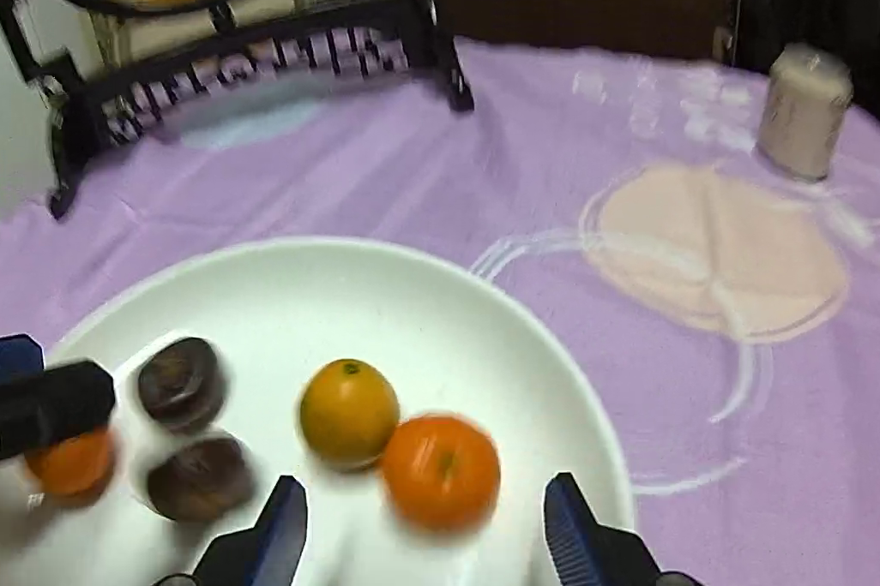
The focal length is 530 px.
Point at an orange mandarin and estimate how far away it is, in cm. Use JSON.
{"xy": [442, 471], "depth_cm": 15.4}
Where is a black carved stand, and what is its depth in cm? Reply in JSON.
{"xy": [266, 59], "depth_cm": 39.8}
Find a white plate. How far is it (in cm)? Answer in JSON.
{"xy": [300, 282], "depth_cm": 22.8}
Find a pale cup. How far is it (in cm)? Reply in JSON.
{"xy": [804, 110], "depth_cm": 26.7}
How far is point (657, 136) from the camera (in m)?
0.34
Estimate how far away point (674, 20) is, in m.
0.79
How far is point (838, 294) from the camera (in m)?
0.22
